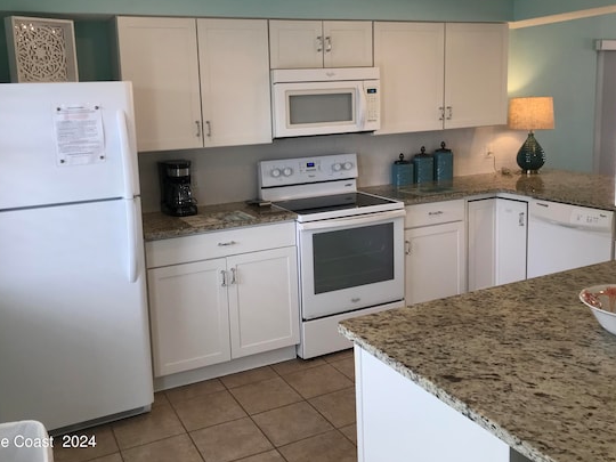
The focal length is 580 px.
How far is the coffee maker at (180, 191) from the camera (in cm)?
342.8
